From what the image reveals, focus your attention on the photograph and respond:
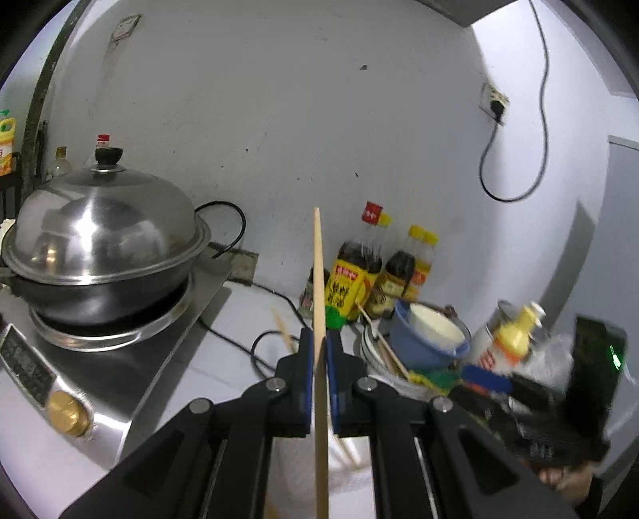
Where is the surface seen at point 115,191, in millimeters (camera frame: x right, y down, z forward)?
(-215, -87, 186)

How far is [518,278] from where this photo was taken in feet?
1.893

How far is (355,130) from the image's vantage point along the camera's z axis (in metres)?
0.429

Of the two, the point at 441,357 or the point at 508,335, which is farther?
the point at 441,357

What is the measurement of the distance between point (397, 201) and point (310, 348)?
46.5 centimetres

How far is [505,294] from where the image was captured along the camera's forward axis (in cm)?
59.9

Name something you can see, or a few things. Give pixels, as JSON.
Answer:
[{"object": "lid", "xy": [100, 224]}]

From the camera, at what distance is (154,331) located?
0.228 meters

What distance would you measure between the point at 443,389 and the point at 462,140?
515 millimetres

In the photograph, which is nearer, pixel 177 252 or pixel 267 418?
pixel 267 418

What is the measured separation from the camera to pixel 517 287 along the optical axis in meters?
0.591

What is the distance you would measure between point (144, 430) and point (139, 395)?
8.1 cm

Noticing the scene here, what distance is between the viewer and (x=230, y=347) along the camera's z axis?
1.192ft

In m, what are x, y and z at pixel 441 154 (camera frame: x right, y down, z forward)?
(0.276, -0.260, 0.445)

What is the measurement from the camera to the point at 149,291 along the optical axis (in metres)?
0.204

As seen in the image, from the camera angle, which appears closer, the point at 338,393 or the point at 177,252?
the point at 338,393

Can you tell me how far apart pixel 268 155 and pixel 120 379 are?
0.451m

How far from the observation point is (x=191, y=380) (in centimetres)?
28.1
